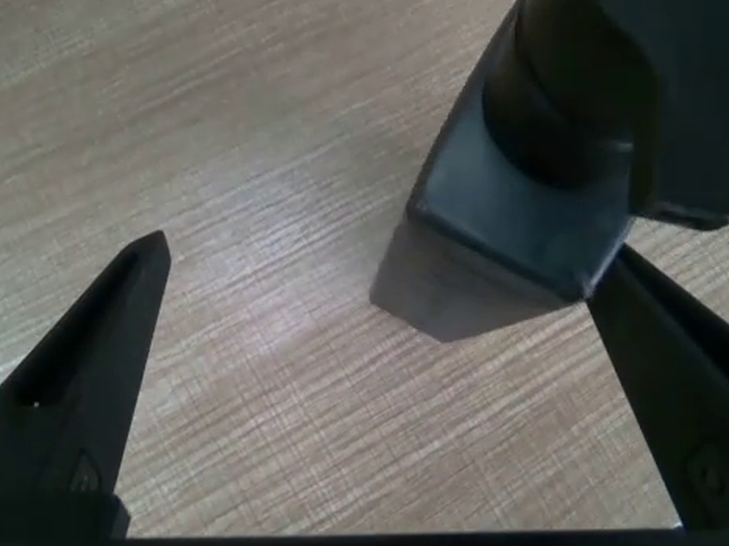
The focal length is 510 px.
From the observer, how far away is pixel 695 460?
0.272ft

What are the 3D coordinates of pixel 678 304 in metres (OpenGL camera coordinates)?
(0.055, -0.006, -0.093)

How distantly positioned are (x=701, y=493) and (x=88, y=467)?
9.5cm

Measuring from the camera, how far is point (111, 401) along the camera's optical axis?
0.275 ft

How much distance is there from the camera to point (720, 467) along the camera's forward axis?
7.8 cm

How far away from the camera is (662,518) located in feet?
0.636

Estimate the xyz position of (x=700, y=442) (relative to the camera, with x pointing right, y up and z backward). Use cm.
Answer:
(5.2, -2.6, -8.2)

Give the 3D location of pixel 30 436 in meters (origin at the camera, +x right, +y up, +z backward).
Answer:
(-0.045, -0.022, -0.065)

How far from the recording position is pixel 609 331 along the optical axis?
108 mm

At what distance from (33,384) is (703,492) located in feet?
0.342

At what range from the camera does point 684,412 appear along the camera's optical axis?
8.5 centimetres

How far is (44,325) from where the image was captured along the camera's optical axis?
0.606 feet

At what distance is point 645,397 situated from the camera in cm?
9.6

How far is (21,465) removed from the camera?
61 millimetres
